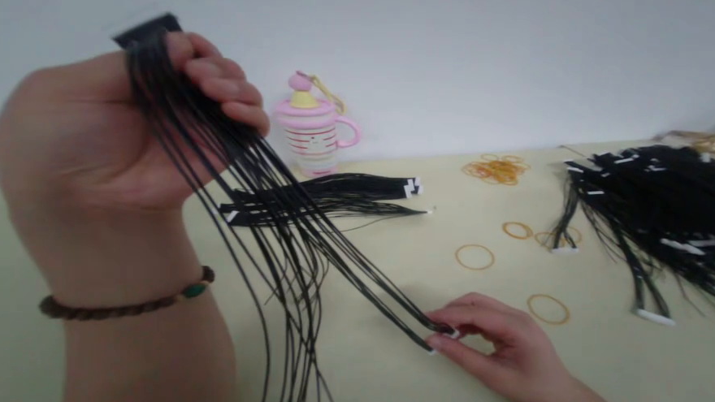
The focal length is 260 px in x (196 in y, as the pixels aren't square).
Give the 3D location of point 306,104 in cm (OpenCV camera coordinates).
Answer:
(-7.4, -20.1, 42.6)

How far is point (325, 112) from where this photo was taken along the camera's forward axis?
441mm

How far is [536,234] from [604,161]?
33.9 cm

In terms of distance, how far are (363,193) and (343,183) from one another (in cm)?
5.3

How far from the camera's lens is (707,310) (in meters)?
0.228

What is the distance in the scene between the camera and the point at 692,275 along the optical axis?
0.267m

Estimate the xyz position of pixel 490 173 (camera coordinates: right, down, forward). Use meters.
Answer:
(0.293, -0.082, 0.523)

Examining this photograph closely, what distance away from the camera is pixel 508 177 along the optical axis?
0.506m

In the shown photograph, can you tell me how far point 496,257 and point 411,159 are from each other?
0.364m

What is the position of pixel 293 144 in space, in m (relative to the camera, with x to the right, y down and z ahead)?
(-0.106, -0.130, 0.480)

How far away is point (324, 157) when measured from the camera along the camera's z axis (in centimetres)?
49.0

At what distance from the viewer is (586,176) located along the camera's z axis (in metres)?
0.465

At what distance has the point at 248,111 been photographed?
0.425 ft

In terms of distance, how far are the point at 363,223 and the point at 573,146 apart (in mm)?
702

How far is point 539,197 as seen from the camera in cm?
43.7

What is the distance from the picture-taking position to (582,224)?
0.366 meters
